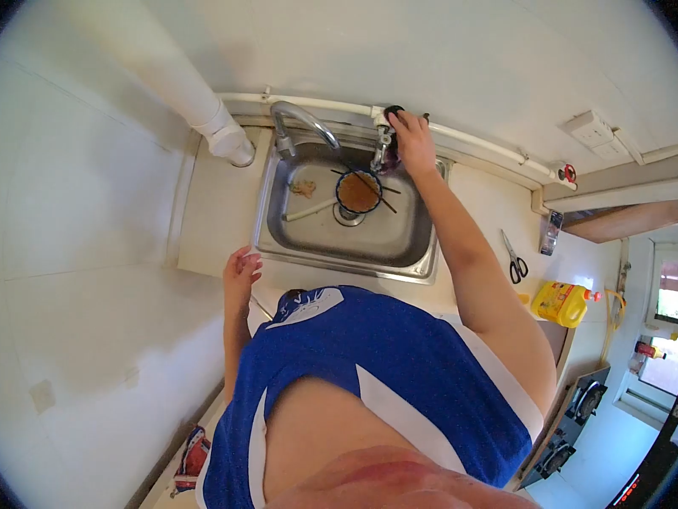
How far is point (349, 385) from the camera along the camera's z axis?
0.647 feet

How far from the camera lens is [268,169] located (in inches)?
27.68

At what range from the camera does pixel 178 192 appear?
667 mm

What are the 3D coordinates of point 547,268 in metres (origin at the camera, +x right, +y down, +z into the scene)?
(0.775, 0.054, 0.732)

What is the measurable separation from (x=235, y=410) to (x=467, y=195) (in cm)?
78.1

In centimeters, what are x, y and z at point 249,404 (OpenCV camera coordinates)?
(-9.0, 15.2, 21.9)

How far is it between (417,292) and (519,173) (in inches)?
20.99

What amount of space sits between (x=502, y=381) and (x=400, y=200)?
0.76 m

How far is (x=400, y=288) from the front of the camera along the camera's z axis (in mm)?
710

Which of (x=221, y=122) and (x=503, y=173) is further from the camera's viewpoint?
(x=503, y=173)

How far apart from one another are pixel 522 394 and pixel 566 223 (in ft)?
3.10

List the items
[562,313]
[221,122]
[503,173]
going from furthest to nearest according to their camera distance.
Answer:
[503,173], [562,313], [221,122]

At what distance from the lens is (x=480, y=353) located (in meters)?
0.20

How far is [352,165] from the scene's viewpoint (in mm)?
807

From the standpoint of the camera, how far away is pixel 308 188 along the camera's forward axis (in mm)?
863

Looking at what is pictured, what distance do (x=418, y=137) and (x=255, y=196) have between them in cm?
47.4

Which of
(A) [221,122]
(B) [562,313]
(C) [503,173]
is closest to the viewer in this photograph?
(A) [221,122]

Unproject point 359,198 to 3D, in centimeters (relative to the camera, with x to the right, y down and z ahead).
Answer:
(6.6, -18.3, 83.3)

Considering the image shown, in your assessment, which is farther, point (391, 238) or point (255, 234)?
point (391, 238)

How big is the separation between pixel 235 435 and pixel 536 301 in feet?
3.16

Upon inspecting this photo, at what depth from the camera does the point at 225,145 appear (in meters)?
0.50

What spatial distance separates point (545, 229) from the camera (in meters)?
0.70
